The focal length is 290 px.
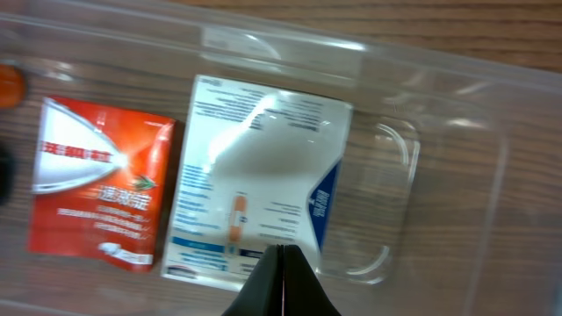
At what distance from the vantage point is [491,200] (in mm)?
183

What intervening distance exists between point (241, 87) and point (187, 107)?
0.059m

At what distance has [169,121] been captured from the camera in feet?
0.474

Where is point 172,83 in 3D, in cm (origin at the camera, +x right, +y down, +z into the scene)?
(-6.8, -4.7, 18.1)

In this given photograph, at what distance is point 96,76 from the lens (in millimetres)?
182

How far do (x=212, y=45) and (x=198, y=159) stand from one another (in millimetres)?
80

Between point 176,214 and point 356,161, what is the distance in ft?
0.367

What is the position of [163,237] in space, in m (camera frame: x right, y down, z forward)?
(-0.062, 0.044, 0.153)

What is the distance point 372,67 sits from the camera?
6.98 inches

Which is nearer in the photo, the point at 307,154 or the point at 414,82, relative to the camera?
the point at 307,154

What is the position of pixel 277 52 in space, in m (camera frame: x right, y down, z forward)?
(0.000, -0.065, 0.178)

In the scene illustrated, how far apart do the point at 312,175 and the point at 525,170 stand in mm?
147

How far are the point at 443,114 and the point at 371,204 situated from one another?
7.3 centimetres

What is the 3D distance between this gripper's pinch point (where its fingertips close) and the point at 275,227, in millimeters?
49

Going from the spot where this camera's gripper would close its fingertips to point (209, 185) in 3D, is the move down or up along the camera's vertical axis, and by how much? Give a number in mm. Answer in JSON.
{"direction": "up", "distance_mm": 20}

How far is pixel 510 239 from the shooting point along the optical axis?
18.5cm

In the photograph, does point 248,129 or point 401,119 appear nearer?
point 248,129

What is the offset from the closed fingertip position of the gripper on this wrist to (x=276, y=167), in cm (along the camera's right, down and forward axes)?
(-0.1, -3.0, 4.6)

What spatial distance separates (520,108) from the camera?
178 mm

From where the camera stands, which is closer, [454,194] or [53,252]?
[53,252]

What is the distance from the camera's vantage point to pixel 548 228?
18.3 cm

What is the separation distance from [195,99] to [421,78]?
0.137 meters

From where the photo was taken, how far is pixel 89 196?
0.147m

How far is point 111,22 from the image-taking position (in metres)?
0.179

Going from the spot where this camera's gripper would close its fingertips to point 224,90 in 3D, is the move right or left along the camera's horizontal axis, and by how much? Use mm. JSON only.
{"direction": "left", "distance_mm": 26}
